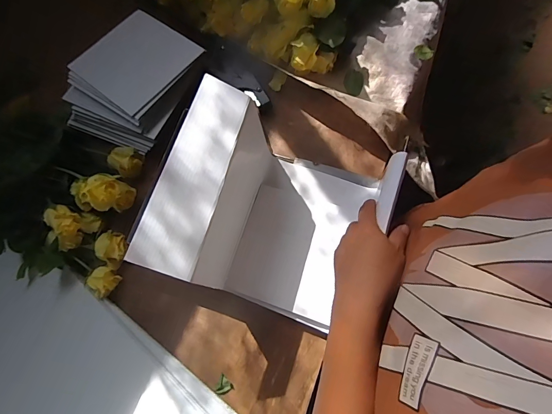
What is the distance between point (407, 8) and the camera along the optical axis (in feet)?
1.952

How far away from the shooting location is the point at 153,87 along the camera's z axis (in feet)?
1.727

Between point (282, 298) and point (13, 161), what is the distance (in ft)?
1.507

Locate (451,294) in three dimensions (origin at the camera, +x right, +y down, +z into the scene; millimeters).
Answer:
(110, 55, 218)

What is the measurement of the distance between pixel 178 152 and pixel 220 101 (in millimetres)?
71

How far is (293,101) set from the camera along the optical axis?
0.576 meters

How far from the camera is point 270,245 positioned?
505mm

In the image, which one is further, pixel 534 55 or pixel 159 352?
pixel 534 55

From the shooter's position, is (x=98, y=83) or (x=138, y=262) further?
(x=98, y=83)

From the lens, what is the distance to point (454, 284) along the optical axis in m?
0.222

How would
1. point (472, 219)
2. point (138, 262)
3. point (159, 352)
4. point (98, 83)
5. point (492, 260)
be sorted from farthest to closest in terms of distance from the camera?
point (98, 83)
point (159, 352)
point (138, 262)
point (472, 219)
point (492, 260)

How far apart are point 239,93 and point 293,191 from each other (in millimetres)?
176

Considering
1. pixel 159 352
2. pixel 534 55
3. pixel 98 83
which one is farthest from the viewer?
pixel 534 55

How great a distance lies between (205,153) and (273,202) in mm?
172

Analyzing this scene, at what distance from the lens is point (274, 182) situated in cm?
51.5

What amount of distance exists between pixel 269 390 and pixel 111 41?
23.20 inches

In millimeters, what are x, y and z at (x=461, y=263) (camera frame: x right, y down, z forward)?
(121, 37, 228)

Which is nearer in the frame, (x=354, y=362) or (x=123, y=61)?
(x=354, y=362)

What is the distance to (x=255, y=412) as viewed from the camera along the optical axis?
0.462 m

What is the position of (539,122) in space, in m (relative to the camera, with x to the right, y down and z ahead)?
(0.993, -0.317, 1.318)

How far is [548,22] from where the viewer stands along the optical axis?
1.425 m

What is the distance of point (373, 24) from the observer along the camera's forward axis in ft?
1.969

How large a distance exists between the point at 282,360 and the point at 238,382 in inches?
2.61
